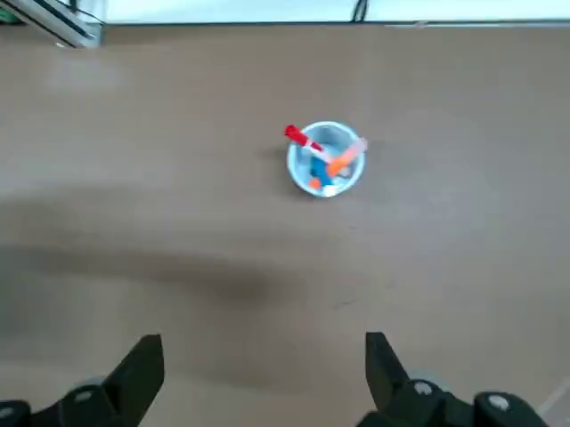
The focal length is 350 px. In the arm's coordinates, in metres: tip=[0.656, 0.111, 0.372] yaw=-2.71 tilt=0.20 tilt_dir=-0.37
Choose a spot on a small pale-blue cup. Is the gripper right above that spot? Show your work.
Small pale-blue cup: at (301, 169)
Where the gripper would land: (315, 257)
Offset right in the image ≈ -0.012 m
Offset up in the image ≈ 0.121 m
Image right, in the arm's axes = (cos(yaw), sin(yaw)) = (cos(-2.71), sin(-2.71)) = (-0.908, -0.418)
Image up, in the arm's axes = (-sin(yaw), cos(yaw)) = (0.418, -0.908)
Move = offset right × image right + offset up × image up = -0.012 × (-0.908, -0.418) + 0.121 × (0.418, -0.908) = (0.061, -0.105) m
New position = tip + move = (0.656, 0.111) + (0.061, -0.105) = (0.717, 0.006) m
Length of the move = √(0.061² + (-0.105)²) = 0.121 m
Lined up (within 0.02 m)? 0.121 ≥ 0.02, so no
